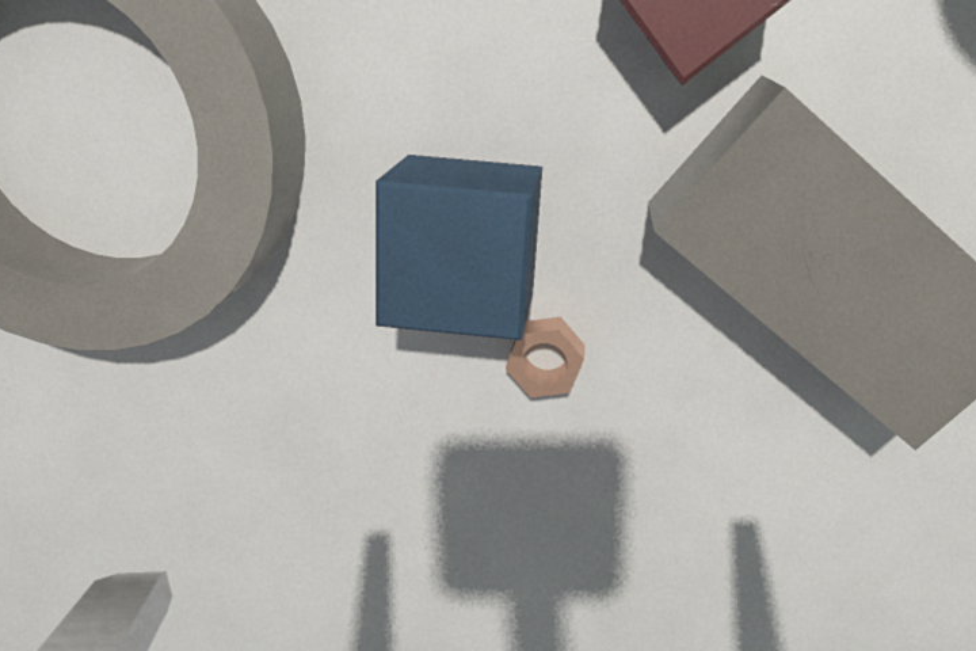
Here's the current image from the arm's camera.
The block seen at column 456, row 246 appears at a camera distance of 194 mm.
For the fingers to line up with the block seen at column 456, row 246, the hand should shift 22 mm left.
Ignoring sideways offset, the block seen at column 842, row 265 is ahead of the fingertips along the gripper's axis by 112 mm.
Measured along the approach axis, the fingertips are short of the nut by 142 mm.
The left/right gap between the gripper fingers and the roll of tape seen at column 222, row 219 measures 81 mm left.
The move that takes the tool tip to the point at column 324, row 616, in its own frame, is 74 mm left, 145 mm down and 151 mm forward.
